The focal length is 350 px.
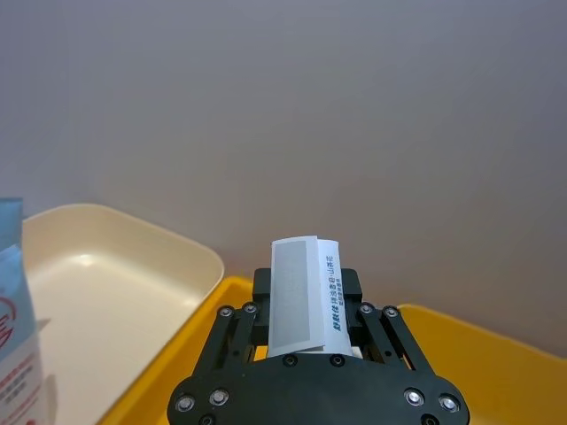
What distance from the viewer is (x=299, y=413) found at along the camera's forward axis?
0.105 meters

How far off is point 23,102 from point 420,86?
1.614ft

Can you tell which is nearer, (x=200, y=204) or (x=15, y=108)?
(x=200, y=204)

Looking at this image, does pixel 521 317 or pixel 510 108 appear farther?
pixel 521 317

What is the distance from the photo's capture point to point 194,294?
45.4 cm

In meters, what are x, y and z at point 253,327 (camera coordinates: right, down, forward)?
(-0.013, 0.047, 0.143)

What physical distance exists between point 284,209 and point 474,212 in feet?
0.613

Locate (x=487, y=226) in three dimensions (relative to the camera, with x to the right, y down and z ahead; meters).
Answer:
(0.187, 0.013, 0.319)

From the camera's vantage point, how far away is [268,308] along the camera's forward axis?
5.96 inches

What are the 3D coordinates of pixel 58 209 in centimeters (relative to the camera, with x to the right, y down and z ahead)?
(-29.1, -0.4, 44.2)

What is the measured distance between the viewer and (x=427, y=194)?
1.073 ft

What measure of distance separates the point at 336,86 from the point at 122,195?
31.3cm

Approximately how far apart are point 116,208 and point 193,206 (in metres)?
0.125

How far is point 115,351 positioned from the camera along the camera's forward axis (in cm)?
37.0

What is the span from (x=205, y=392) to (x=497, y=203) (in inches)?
11.77

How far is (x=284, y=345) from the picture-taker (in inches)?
5.52

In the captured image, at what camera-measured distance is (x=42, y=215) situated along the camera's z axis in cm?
42.8

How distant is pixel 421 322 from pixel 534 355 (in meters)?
0.109

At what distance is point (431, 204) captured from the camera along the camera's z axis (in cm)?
32.9

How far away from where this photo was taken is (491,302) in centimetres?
34.6

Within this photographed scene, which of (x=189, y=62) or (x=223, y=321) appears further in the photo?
(x=189, y=62)

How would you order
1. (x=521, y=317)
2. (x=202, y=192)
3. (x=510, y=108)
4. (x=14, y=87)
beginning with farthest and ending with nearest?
(x=14, y=87) > (x=202, y=192) > (x=521, y=317) > (x=510, y=108)

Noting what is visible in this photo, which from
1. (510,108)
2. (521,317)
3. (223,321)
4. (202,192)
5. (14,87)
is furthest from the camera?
(14,87)
